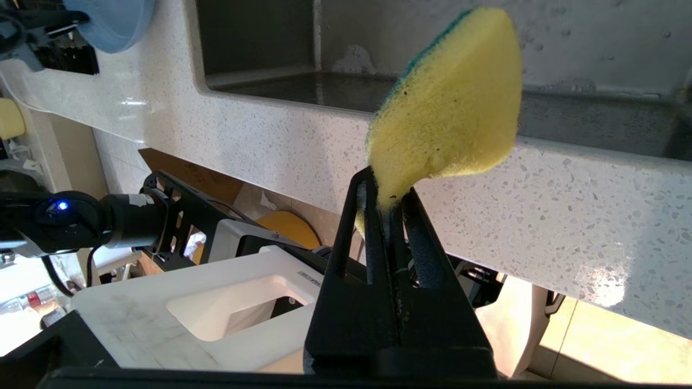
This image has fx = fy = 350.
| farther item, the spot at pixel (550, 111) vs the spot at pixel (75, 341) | the spot at pixel (550, 111) |
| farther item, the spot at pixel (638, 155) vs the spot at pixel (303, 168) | the spot at pixel (303, 168) |
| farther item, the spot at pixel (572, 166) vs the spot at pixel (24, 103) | the spot at pixel (24, 103) |
